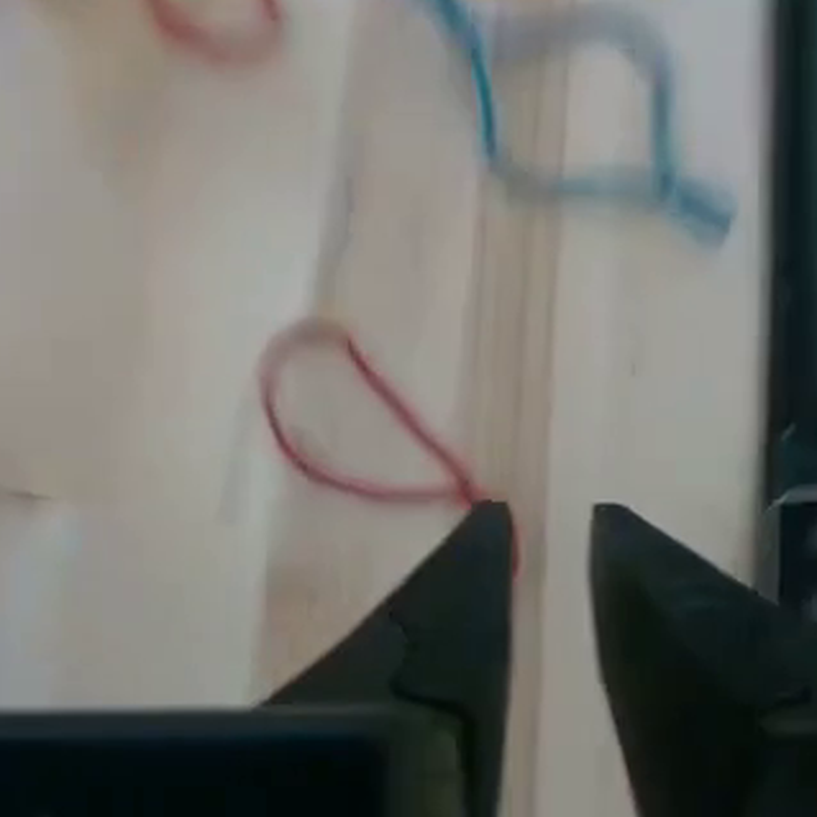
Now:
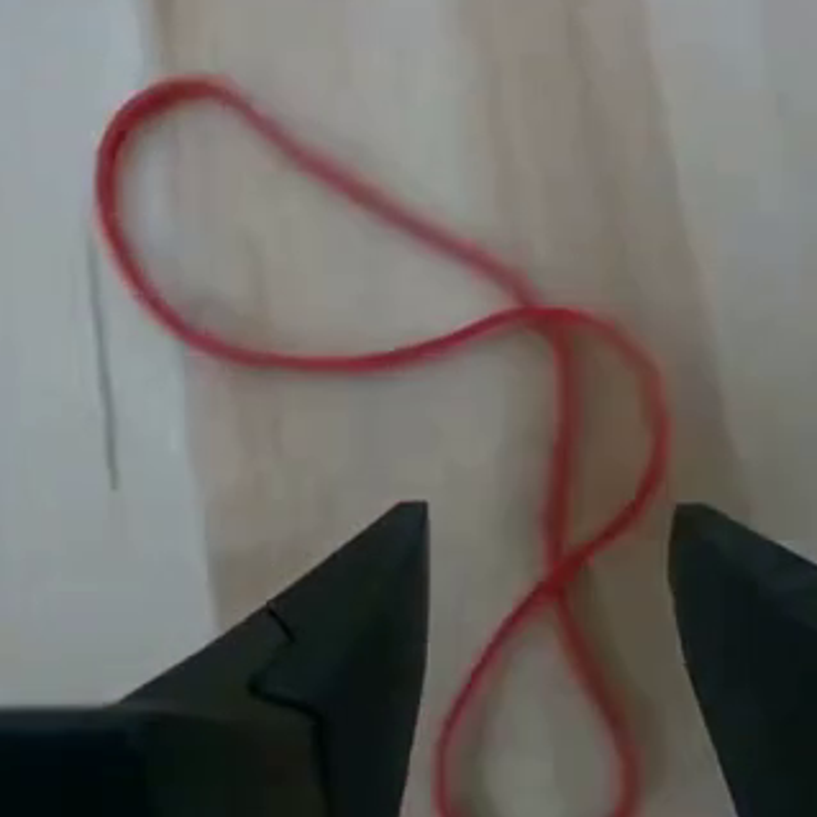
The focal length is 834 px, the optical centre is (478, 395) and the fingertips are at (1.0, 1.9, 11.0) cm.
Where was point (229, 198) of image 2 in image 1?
[328, 390]
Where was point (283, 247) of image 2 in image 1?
[348, 422]
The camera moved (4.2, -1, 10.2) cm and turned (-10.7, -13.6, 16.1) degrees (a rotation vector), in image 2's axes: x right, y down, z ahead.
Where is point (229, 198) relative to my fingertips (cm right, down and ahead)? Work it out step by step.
In image 1: (328, 390)
Lens distortion: small
Corrected for the turn = (328, 390) rotated by (10.7, 13.6, -16.1) degrees = (507, 249)
Shift in x = 507 - 229 = 278 px
Pixels from centre = 507 - 478 = 29 px
Depth = (focal length * move right - pixels from centre * move ahead) / shift = (834 * 4.2 - 29 * 10.2) / 278 = (3502.8 - 295.8) / 278 = 3207 / 278 = 11.5 cm
Right of the camera = (x - centre x) * depth / focal length = (229 - 478) * 11.5 / 834 = -3.4 cm
Down from the camera = (y - centre y) * depth / focal length = (198 - 395) * 11.5 / 834 = -2.7 cm
From the fingertips = (right, down, depth) - fingertips = (-3.4, -2.7, 11.5) - (1.0, 1.9, 11.0) = (-4.4, -4.6, 0.5) cm
Is that point where the fingertips would close? no
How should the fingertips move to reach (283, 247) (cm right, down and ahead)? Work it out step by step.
In image 1: (348, 422)
Lens distortion: small
Corrected for the turn = (348, 422) rotated by (10.7, 13.6, -16.1) degrees = (535, 274)
Shift in x = 535 - 283 = 252 px
Pixels from centre = 535 - 478 = 57 px
Depth = (focal length * move right - pixels from centre * move ahead) / shift = (834 * 4.2 - 57 * 10.2) / 252 = (3502.8 - 581.4) / 252 = 2921.4 / 252 = 11.6 cm
Right of the camera = (x - centre x) * depth / focal length = (283 - 478) * 11.6 / 834 = -2.7 cm
Down from the camera = (y - centre y) * depth / focal length = (247 - 395) * 11.6 / 834 = -2.1 cm
From the fingertips = (right, down, depth) - fingertips = (-2.7, -2.1, 11.6) - (1.0, 1.9, 11.0) = (-3.7, -4.0, 0.6) cm
Is that point where the fingertips would close? no
